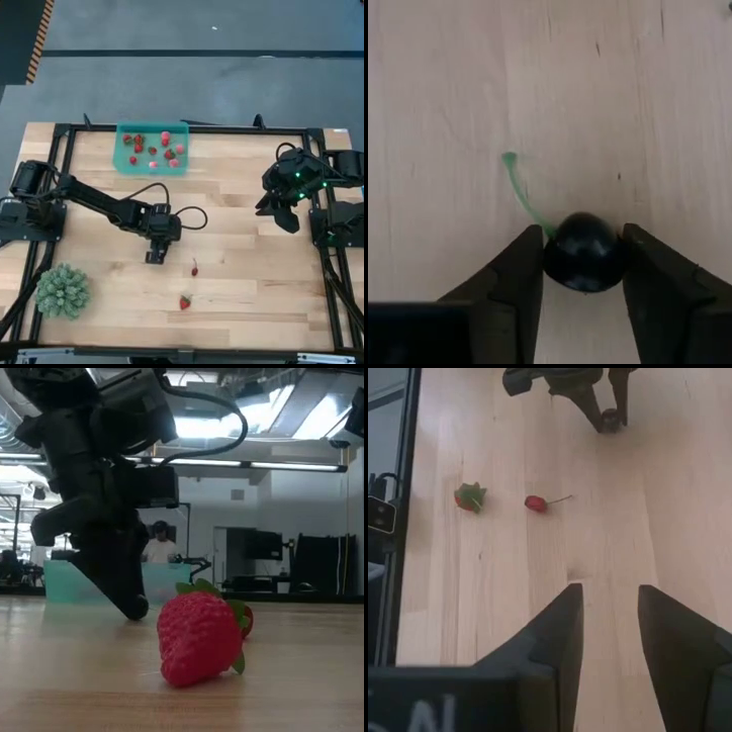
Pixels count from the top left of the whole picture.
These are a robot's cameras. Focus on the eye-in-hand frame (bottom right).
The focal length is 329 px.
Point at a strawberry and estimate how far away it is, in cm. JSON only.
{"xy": [470, 496], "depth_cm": 39.6}
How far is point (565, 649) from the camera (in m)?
0.063
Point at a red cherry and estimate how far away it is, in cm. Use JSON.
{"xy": [536, 501], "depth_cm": 36.9}
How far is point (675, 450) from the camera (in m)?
0.350
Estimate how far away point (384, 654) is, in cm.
40.2
